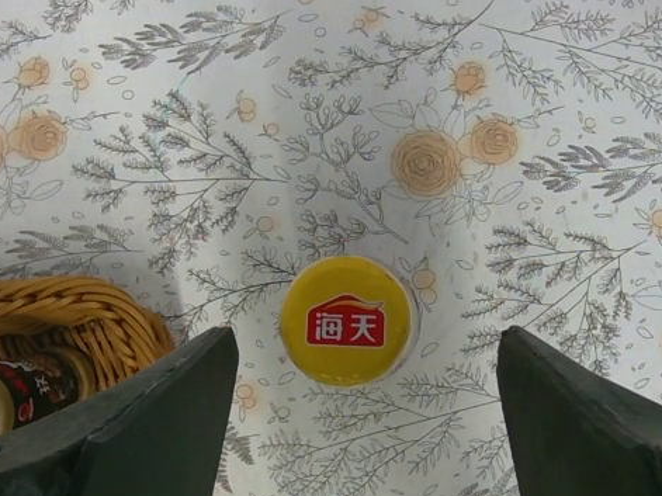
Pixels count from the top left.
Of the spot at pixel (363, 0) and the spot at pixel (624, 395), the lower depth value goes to the spot at pixel (624, 395).
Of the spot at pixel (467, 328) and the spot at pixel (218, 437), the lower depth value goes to the spot at pixel (218, 437).
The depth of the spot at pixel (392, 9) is 356 mm.
